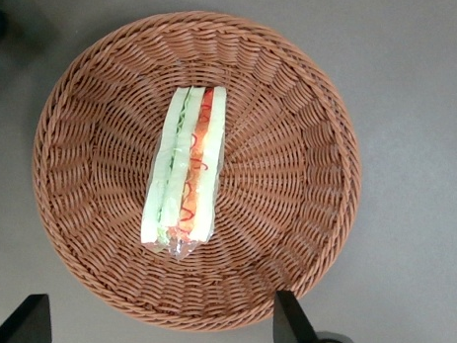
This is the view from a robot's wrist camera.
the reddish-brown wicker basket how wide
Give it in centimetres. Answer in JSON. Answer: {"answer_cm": 28.9}
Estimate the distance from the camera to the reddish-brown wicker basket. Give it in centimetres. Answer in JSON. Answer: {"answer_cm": 37.9}
